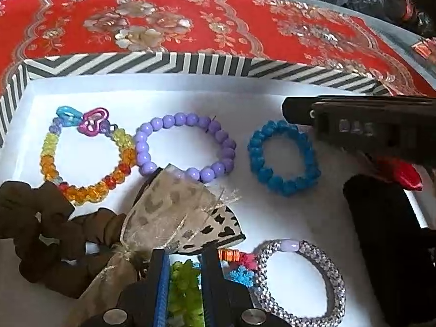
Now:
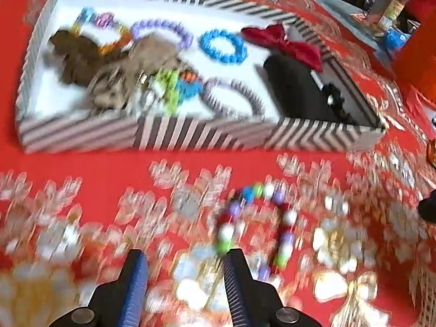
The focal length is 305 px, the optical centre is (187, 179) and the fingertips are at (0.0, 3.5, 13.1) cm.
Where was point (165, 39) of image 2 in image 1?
[189, 178]
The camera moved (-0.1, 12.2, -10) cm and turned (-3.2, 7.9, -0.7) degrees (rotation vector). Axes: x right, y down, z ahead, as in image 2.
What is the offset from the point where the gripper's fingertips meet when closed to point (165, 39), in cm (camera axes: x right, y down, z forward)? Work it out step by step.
Same point in image 1: (189, 178)
Lens distortion: too large to triangulate
Estimated depth ≈ 26.5 cm
Right of the camera ≈ -2.0 cm
Down from the camera ≈ -13.2 cm
From the fingertips = (right, down, depth) - fingertips = (-2.0, -13.2, 26.5) - (0.0, 3.5, 13.1) = (-2.0, -16.7, 13.4) cm
Between the fingers? no
